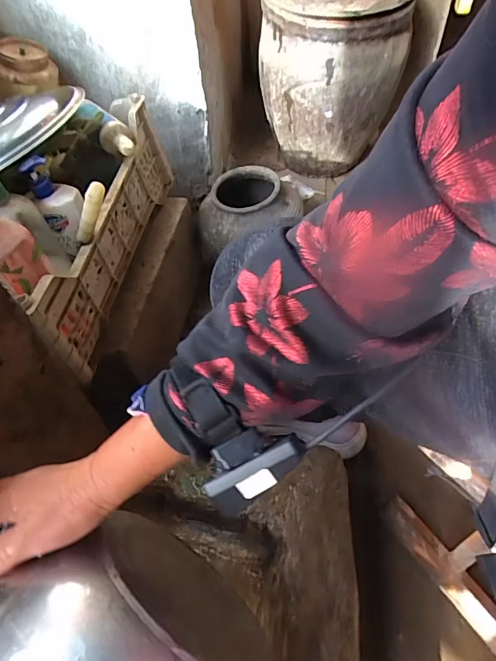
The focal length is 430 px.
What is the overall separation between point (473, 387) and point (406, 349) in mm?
98

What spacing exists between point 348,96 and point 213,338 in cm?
84.8

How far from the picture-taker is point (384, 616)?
0.608 metres

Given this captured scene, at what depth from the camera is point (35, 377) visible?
1.394 feet

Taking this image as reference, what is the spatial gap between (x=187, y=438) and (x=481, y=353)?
220mm

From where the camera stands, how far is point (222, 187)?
0.931 meters

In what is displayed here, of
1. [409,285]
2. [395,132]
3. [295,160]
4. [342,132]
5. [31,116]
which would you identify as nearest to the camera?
[395,132]

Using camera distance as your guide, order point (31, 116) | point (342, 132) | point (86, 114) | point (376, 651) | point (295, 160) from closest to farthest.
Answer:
point (376, 651) → point (31, 116) → point (86, 114) → point (342, 132) → point (295, 160)

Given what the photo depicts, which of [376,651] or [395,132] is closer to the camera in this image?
[395,132]

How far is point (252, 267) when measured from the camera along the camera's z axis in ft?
0.901

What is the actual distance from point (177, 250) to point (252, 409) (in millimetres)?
613

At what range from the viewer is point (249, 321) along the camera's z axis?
26.9cm

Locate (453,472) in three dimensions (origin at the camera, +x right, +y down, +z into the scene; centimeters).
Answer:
(19.4, 13.6, 41.6)

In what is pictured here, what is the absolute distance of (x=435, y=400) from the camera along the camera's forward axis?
1.137ft

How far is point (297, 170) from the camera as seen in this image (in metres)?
1.167

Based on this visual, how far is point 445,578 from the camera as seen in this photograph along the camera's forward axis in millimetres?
594

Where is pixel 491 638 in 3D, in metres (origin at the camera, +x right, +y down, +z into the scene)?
(0.310, 0.393, 0.556)

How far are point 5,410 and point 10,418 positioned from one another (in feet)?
0.035

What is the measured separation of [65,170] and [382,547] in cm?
86.0

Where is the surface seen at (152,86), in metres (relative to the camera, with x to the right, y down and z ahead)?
(-0.201, -0.507, 0.894)

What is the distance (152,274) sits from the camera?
0.758m

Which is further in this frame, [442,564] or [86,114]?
[86,114]

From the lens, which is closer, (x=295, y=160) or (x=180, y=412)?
(x=180, y=412)
